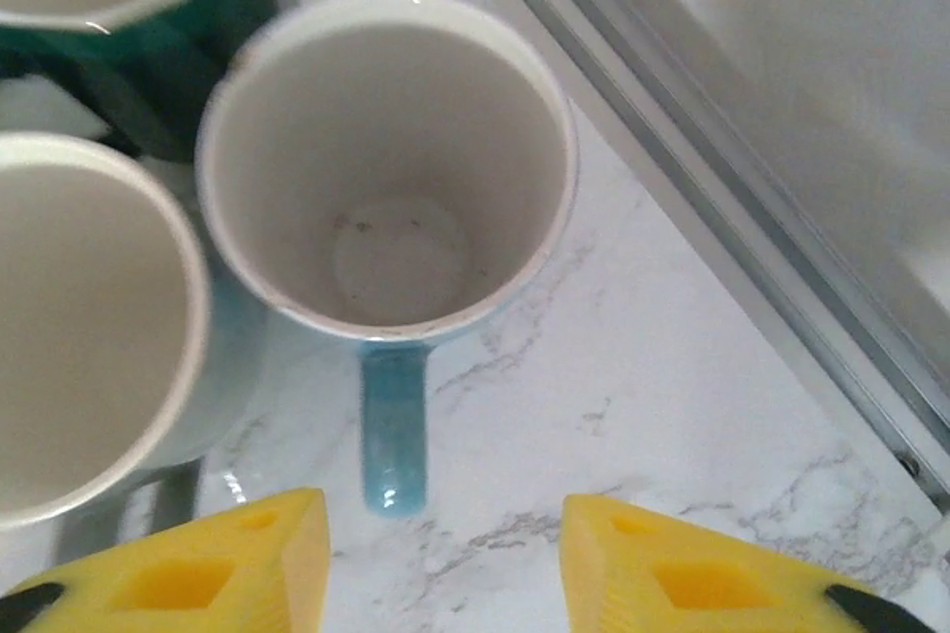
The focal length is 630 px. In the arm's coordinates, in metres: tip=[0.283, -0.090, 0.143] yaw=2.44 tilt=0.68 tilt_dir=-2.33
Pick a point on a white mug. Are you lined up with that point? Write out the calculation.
White mug: at (97, 352)
Where the gripper would land if lowered vertically: (436, 496)
Gap right in the image ≈ -0.111 m
Gap up in the image ≈ 0.041 m
Image right, in the arm's axes = (cos(yaw), sin(yaw)) = (cos(2.44), sin(2.44)) = (-0.764, 0.645)
Image up, in the arm's axes = (-sin(yaw), cos(yaw)) = (-0.645, -0.764)
Move = gap right × image right + gap up × image up = -0.111 × (-0.764, 0.645) + 0.041 × (-0.645, -0.764) = (0.058, -0.103) m
Goal = tip + move = (0.283, -0.090) + (0.058, -0.103) = (0.341, -0.193) m
Distance to move = √(0.058² + (-0.103)²) = 0.118 m
Lined up (within 0.02 m)? 0.118 ≥ 0.02, so no
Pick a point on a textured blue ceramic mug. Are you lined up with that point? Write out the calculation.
Textured blue ceramic mug: at (386, 150)
Where the gripper would land if lowered vertically: (436, 496)
Gap right in the image ≈ -0.016 m
Gap up in the image ≈ 0.102 m
Image right, in the arm's axes = (cos(yaw), sin(yaw)) = (cos(2.44), sin(2.44)) = (-0.764, 0.645)
Image up, in the arm's axes = (-sin(yaw), cos(yaw)) = (-0.645, -0.764)
Move = gap right × image right + gap up × image up = -0.016 × (-0.764, 0.645) + 0.102 × (-0.645, -0.764) = (-0.054, -0.088) m
Goal = tip + move = (0.283, -0.090) + (-0.054, -0.088) = (0.229, -0.178) m
Distance to move = √((-0.054)² + (-0.088)²) = 0.103 m
Lined up (within 0.02 m)? 0.103 ≥ 0.02, so no
